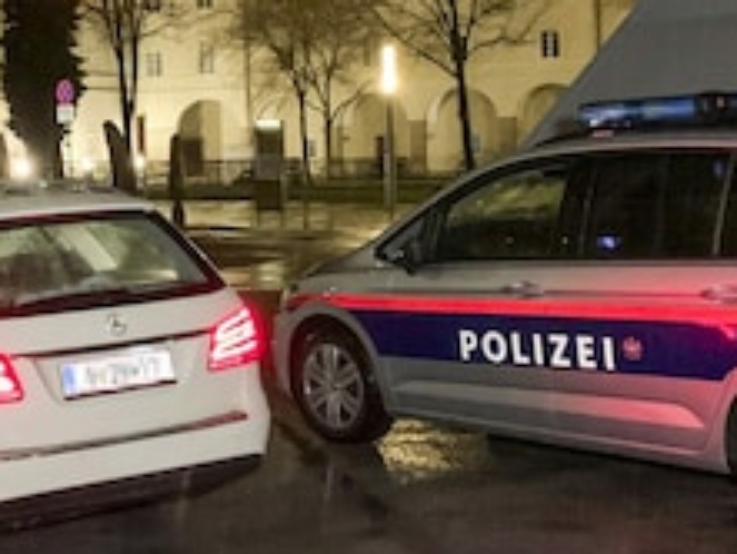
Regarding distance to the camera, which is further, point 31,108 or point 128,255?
point 31,108

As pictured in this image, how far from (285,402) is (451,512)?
325cm

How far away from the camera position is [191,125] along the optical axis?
67231 mm

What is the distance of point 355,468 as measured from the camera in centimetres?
940

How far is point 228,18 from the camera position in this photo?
61135 millimetres

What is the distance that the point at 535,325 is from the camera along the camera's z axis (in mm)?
8522

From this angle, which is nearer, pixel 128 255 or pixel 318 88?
pixel 128 255

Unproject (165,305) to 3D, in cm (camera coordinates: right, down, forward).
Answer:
(-79, 11, 721)

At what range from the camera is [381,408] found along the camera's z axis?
31.4 feet

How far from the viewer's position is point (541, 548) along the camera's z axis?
7.69m

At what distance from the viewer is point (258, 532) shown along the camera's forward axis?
26.2 feet

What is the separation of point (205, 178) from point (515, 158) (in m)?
52.7

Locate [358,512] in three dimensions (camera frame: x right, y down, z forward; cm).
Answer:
(-5, 105, 840)

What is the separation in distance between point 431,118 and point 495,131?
2.12 metres

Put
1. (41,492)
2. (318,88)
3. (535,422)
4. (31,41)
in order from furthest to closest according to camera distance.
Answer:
(318,88) > (31,41) > (535,422) > (41,492)

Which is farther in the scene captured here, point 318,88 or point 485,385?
point 318,88

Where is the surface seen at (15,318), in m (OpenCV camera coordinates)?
(-1.31, 0.16, 6.81)

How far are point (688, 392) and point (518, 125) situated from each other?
175ft

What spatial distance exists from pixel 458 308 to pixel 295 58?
160 ft

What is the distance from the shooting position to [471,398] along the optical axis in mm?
8943

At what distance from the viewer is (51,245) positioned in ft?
23.9

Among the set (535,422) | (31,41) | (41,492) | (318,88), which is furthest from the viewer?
(318,88)

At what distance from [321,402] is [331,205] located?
31301 millimetres
